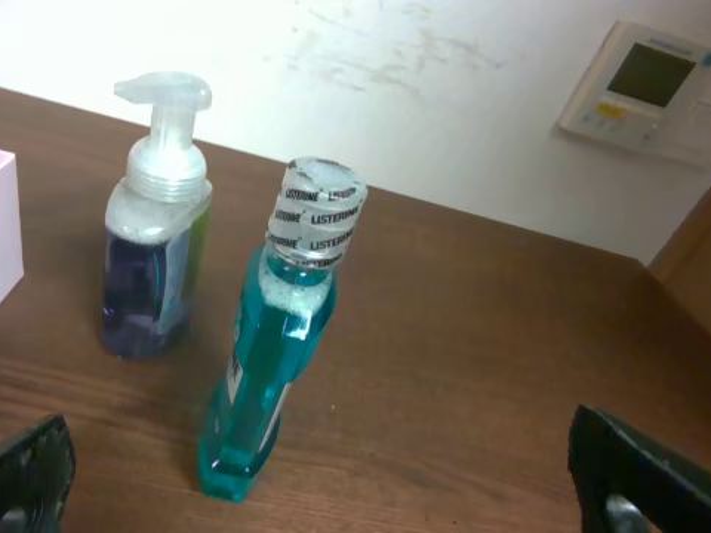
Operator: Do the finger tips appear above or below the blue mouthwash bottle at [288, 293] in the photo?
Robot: below
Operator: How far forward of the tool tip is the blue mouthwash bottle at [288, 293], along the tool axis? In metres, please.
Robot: 0.092
